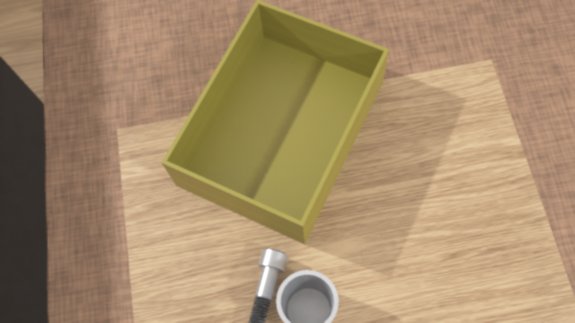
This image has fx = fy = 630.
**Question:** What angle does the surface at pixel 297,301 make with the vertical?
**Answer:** About 90 deg.

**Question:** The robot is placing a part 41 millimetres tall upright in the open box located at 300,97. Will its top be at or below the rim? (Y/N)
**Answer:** Y.

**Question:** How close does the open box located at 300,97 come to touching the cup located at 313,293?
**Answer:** About 35 millimetres.

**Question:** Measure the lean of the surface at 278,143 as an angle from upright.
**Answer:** About 90 deg.

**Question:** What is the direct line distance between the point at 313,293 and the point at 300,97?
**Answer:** About 199 millimetres.

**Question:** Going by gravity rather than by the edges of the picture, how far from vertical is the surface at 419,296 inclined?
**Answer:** About 90 deg.

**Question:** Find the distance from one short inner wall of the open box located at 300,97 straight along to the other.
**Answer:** About 181 millimetres.

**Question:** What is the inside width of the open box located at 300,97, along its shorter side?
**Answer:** About 132 millimetres.

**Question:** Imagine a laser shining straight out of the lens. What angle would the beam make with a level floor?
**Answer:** About 68 deg.

